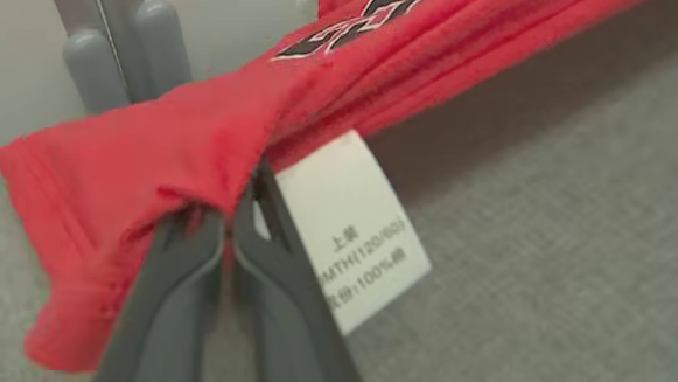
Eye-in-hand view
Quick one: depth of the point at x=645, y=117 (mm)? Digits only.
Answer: 220
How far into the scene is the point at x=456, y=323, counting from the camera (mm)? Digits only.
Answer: 167
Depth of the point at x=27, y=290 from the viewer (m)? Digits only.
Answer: 0.169
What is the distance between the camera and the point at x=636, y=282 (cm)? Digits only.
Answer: 17.7
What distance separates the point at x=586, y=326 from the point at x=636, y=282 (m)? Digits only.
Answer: 0.022
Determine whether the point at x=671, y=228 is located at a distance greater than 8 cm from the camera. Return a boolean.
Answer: true
